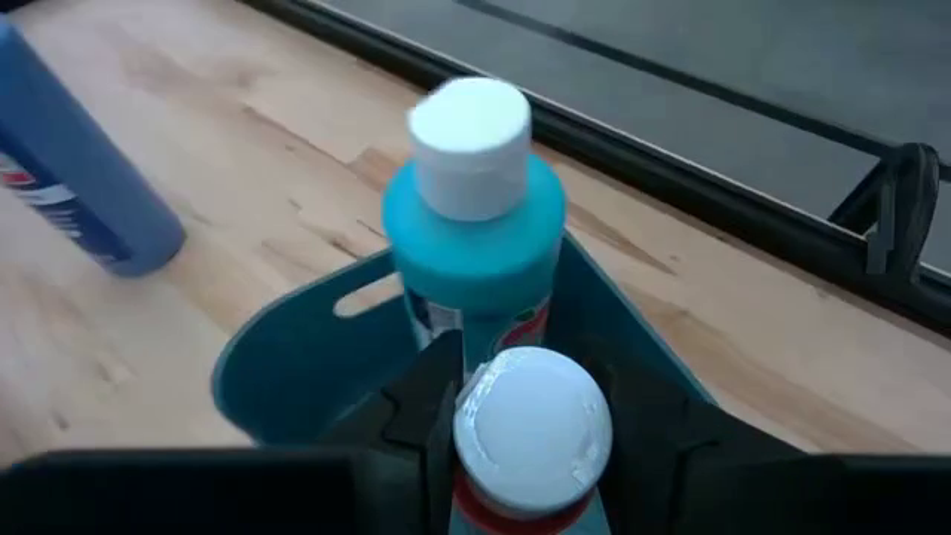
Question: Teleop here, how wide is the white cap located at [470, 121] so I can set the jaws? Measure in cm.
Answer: 2.5 cm

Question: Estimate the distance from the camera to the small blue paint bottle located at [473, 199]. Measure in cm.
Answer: 10.9 cm

